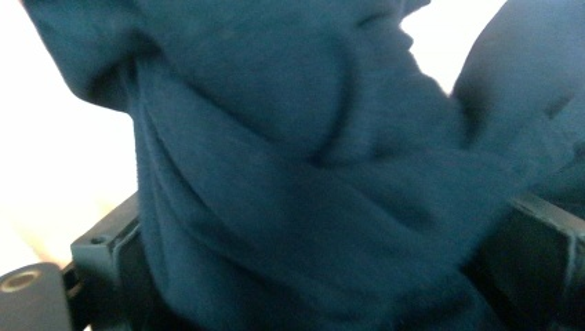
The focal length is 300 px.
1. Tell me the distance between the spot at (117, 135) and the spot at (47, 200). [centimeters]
4.1 centimeters
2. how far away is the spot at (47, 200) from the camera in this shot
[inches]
5.0 inches
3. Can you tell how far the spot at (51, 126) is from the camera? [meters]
0.125 meters
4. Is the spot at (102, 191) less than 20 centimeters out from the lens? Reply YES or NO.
YES
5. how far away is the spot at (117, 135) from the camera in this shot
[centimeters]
12.9 centimeters
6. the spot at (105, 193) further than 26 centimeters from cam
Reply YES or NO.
NO
